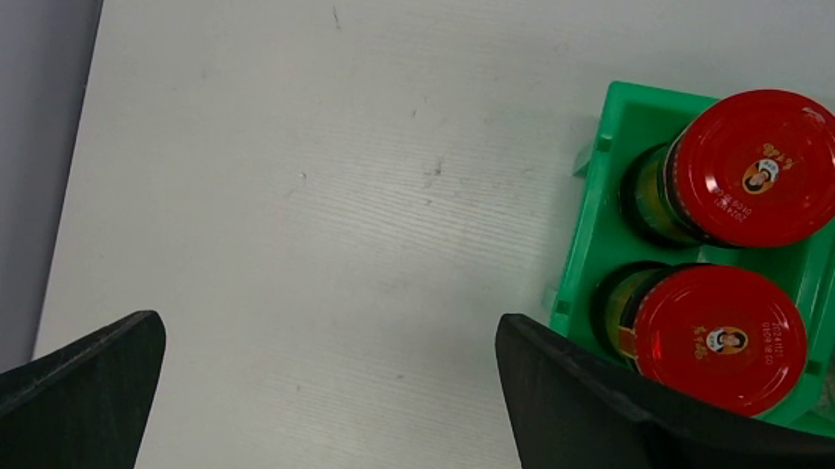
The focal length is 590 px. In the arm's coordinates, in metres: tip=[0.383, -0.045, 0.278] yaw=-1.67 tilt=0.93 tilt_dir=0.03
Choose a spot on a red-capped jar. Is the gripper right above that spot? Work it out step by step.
Red-capped jar: pixel (747, 176)
Going straight down, the gripper lands at: (410, 296)
Gap right in the image ≈ 0.150 m
Gap up in the image ≈ 0.054 m
Image right, in the arm's axes = (cos(yaw), sin(yaw)) = (cos(-1.67), sin(-1.67)) = (-0.099, -0.995)
Image up, in the arm's axes = (-sin(yaw), cos(yaw)) = (0.995, -0.099)
Move = gap right × image right + gap up × image up = 0.150 × (-0.099, -0.995) + 0.054 × (0.995, -0.099) = (0.039, -0.155) m
New position = tip + move = (0.383, -0.045) + (0.039, -0.155) = (0.422, -0.200) m
Distance to move = √(0.039² + (-0.155)²) = 0.160 m
Lined up (within 0.02 m)? 0.160 ≥ 0.02, so no
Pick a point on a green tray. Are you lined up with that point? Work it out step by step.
Green tray: pixel (644, 117)
Going straight down, the gripper lands at: (410, 296)
Gap right in the image ≈ 0.130 m
Gap up in the image ≈ 0.098 m
Image right, in the arm's axes = (cos(yaw), sin(yaw)) = (cos(-1.67), sin(-1.67)) = (-0.099, -0.995)
Image up, in the arm's axes = (-sin(yaw), cos(yaw)) = (0.995, -0.099)
Move = gap right × image right + gap up × image up = 0.130 × (-0.099, -0.995) + 0.098 × (0.995, -0.099) = (0.085, -0.139) m
New position = tip + move = (0.383, -0.045) + (0.085, -0.139) = (0.468, -0.184) m
Distance to move = √(0.085² + (-0.139)²) = 0.163 m
Lined up (within 0.02 m)? 0.163 ≥ 0.02, so no
